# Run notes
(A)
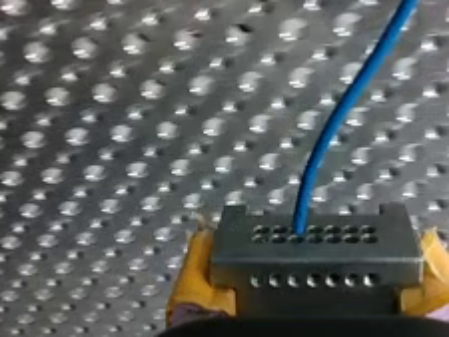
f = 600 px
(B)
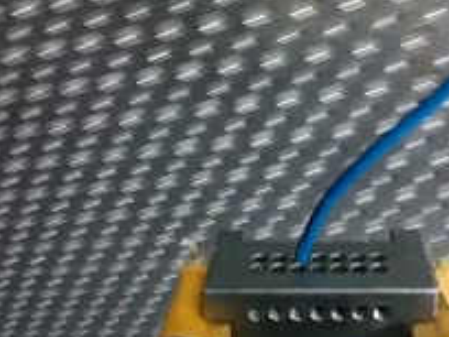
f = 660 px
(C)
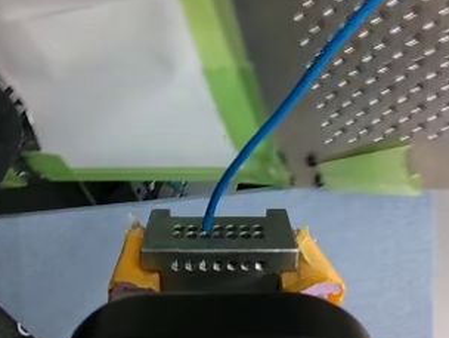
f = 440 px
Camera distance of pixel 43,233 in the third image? 0.556 metres
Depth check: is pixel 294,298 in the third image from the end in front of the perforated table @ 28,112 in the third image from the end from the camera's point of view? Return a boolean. true
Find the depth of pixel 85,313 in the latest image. 0.656 metres
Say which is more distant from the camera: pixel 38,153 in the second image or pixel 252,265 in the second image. pixel 38,153 in the second image
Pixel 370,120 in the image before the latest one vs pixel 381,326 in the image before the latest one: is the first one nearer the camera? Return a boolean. false
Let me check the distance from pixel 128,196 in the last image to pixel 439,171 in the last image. 0.674 metres
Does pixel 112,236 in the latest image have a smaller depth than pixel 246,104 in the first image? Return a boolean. false
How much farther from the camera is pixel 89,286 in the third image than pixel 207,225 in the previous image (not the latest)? 0.254 metres
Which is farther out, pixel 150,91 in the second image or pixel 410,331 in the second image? pixel 150,91 in the second image
